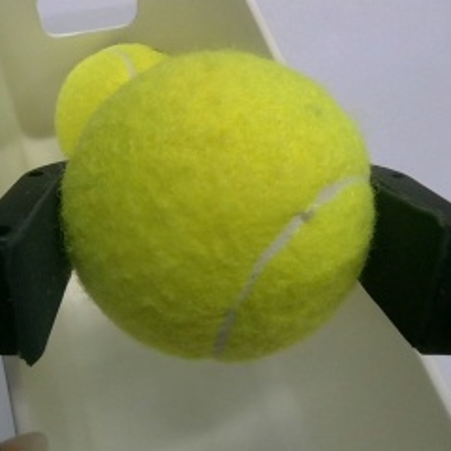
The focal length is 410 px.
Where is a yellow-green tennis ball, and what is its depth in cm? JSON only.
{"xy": [218, 211], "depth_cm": 5.8}
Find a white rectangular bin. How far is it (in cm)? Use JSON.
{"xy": [109, 397], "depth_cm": 16.9}
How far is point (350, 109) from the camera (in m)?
0.24
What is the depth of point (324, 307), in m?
0.07
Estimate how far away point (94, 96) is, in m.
0.15
